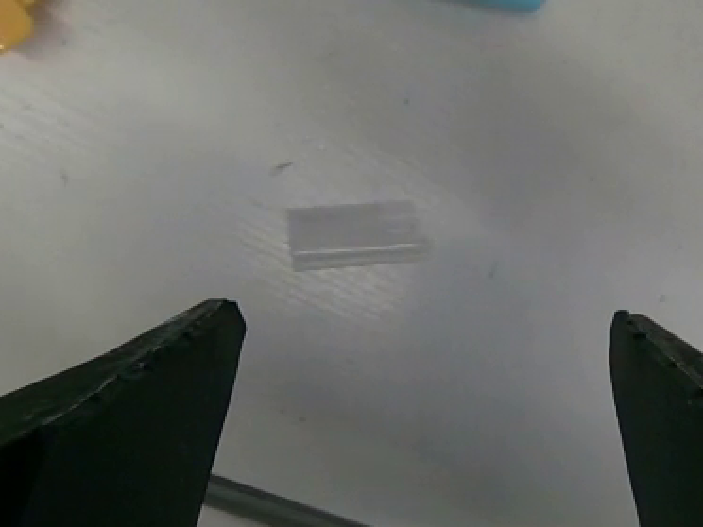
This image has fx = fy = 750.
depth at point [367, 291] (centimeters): 24
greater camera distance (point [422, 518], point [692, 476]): point [422, 518]
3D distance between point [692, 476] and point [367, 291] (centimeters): 16
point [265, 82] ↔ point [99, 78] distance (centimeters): 4
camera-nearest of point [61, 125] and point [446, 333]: point [61, 125]
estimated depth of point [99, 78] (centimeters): 20
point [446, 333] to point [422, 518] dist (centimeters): 9
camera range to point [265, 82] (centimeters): 21
